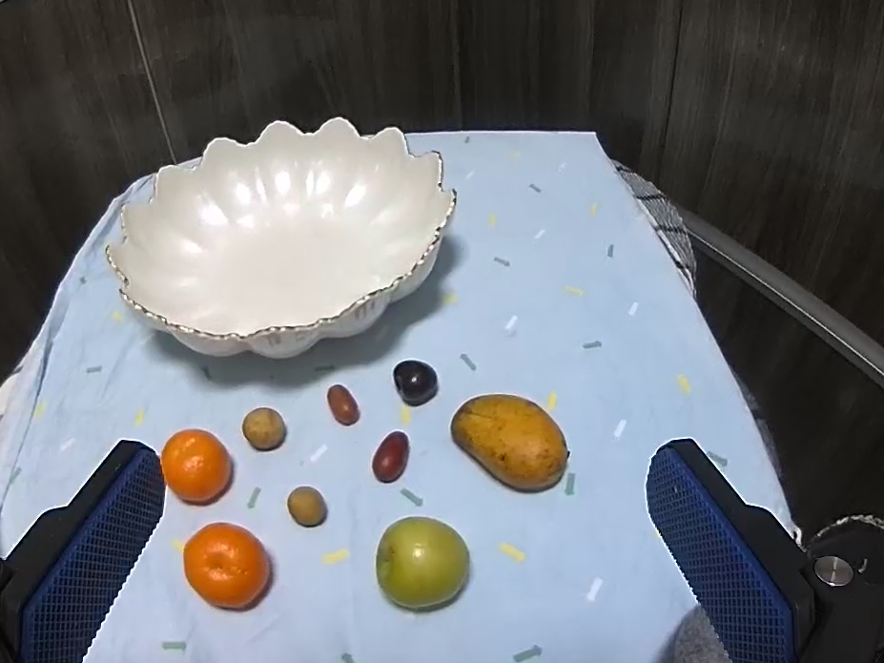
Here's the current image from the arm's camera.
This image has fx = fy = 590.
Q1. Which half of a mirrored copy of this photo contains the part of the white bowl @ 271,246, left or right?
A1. right

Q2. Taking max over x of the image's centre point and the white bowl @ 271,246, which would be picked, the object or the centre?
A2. the centre

